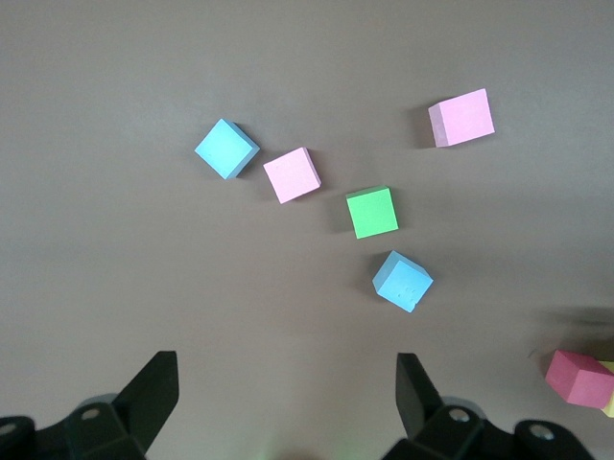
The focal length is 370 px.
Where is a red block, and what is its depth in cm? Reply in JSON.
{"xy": [577, 376], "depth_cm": 56.2}
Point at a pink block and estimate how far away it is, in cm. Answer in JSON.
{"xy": [461, 119], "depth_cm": 49.5}
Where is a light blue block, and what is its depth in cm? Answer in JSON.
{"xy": [226, 149], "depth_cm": 52.0}
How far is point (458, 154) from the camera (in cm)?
56.2
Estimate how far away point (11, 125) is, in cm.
58.9
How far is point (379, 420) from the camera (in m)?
0.67
